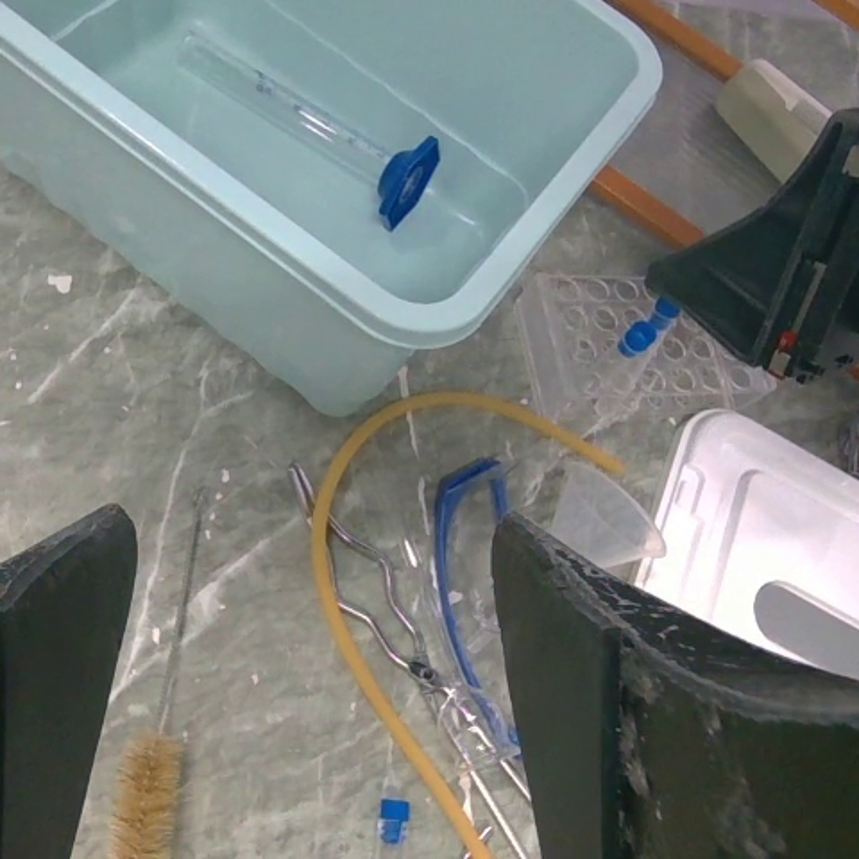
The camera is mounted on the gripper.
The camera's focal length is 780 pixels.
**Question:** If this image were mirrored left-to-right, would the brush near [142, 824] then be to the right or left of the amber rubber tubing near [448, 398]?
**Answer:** Right

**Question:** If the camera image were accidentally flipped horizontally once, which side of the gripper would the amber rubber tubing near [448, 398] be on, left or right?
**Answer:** Left

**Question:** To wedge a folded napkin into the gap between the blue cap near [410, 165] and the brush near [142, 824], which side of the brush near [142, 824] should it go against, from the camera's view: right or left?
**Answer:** Right

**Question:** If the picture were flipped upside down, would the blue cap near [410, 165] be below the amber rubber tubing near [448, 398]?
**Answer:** Yes

